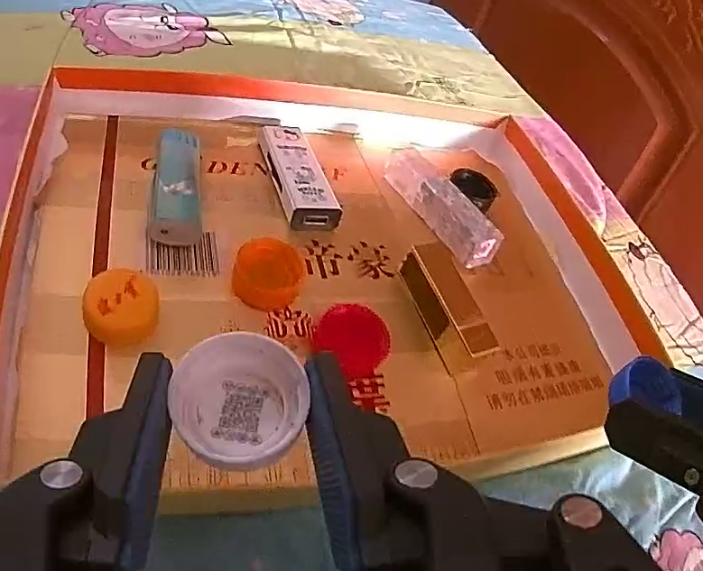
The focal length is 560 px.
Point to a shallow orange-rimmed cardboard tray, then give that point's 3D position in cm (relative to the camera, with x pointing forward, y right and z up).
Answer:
(247, 86), at (29.7, -5.7, 11.3)

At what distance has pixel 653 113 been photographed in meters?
0.617

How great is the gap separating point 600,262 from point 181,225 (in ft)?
0.741

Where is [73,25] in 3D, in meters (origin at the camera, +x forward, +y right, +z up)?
(0.351, -0.208, 0.199)

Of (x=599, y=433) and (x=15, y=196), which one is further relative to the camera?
(x=599, y=433)

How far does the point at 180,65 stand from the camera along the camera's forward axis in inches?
13.71

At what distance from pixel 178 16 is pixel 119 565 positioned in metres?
0.435

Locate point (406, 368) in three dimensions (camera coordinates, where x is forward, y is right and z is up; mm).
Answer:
(236, 24, -35)

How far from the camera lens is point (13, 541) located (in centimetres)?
5.9

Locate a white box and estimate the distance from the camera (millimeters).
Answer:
[301,177], 273 millimeters

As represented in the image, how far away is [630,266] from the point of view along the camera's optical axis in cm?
35.5

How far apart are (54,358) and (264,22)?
35.6 cm

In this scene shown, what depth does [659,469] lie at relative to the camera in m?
0.147

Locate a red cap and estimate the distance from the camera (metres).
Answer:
(351, 335), 0.223 metres

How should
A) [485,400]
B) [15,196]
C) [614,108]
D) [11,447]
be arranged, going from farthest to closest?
[614,108] → [485,400] → [15,196] → [11,447]

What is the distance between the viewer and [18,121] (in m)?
0.260

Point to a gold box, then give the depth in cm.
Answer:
[449,306], 24.1 cm

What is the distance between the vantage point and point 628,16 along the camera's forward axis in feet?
2.035

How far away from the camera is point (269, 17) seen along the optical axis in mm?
442

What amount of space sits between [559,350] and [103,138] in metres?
0.267

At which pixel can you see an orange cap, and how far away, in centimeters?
[266, 271], 22.6 centimeters

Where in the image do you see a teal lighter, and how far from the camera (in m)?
[175,187], 0.237 m

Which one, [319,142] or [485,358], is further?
[319,142]
